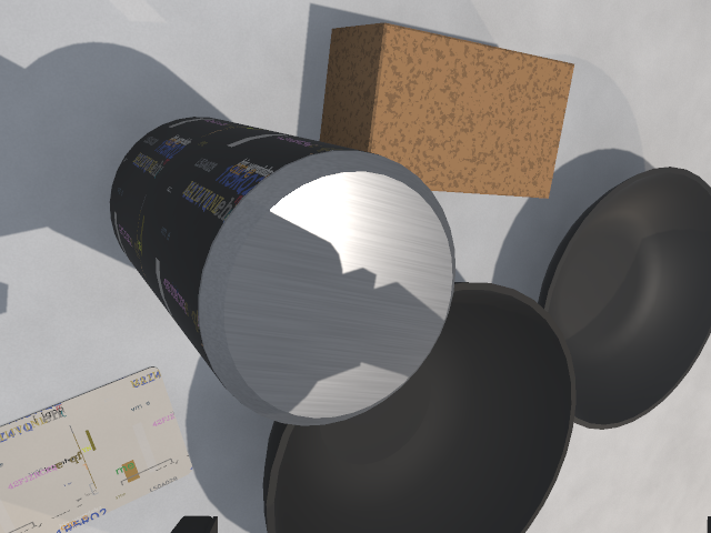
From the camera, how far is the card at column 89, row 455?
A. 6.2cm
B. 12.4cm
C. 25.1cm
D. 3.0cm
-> C
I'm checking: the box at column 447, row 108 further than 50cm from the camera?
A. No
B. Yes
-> A
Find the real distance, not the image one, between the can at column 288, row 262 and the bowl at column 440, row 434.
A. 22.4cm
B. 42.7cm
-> A
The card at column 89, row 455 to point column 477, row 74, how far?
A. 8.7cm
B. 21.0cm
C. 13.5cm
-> B
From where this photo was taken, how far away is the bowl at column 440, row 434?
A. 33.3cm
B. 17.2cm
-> A
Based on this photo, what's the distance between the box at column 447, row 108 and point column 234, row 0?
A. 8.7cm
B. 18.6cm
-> A
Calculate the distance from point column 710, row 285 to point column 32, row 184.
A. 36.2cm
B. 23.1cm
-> A
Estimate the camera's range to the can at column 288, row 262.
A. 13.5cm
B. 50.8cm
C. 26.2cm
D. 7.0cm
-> A
